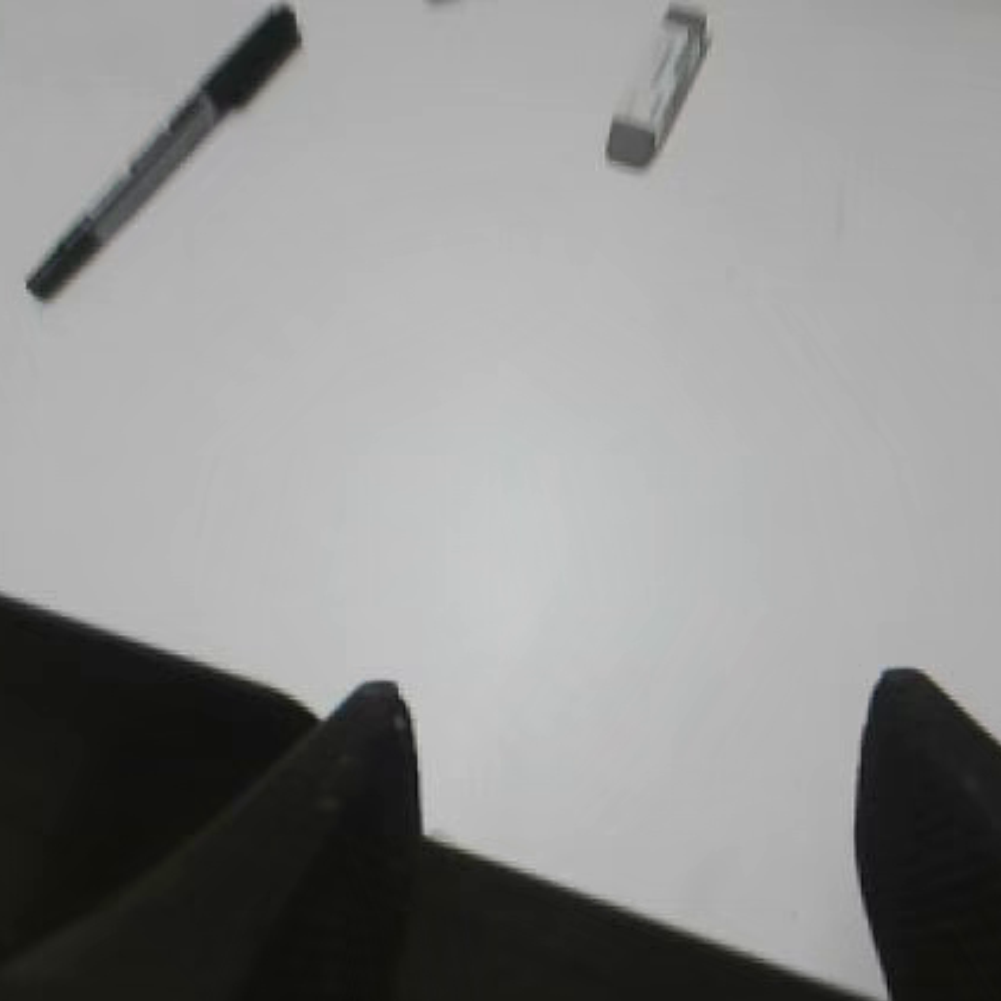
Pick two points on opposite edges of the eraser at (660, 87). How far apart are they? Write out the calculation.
Physical size ~ 2.0 cm
Edges: (636, 75), (687, 101)
Size in the image = sqrt((687 - 636)**2 + (101 - 75)**2) = 57 px
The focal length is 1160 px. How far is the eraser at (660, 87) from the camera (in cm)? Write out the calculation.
Distance = focal length * physical size / size in the image = 1160 * 2.0 / 57 = 40.7 cm
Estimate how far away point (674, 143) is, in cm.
41.6
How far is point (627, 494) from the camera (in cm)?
36.4
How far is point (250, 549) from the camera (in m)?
0.361
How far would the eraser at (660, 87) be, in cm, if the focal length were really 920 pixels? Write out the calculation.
Distance = focal length * physical size / size in the image = 920 * 2.0 / 57 = 32.3 cm
